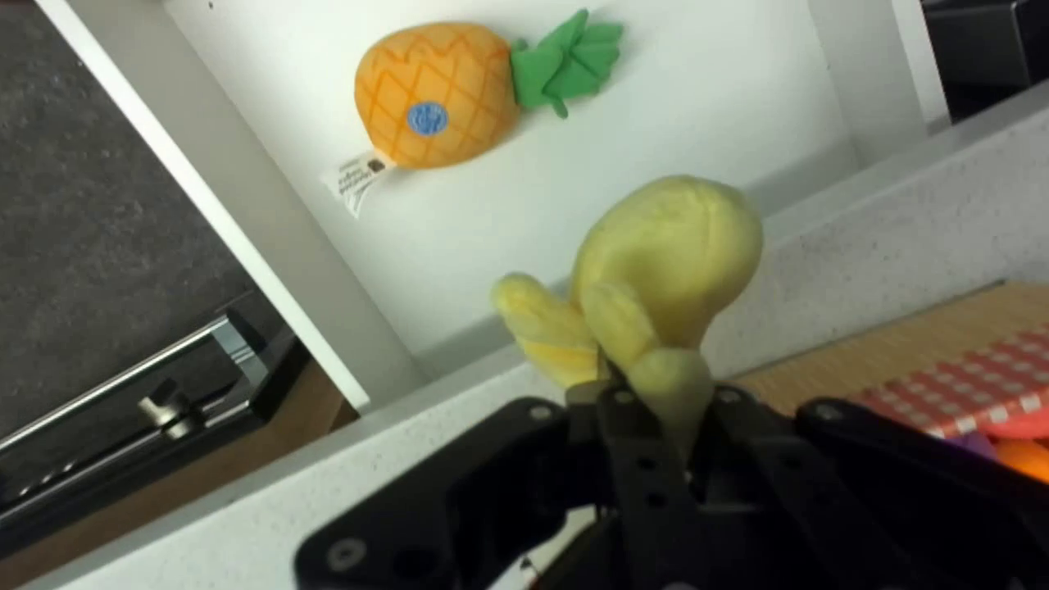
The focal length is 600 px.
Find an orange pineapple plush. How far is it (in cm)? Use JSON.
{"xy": [449, 80], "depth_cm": 34.3}
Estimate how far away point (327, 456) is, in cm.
33.1
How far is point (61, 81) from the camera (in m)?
1.060
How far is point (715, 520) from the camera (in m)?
0.094
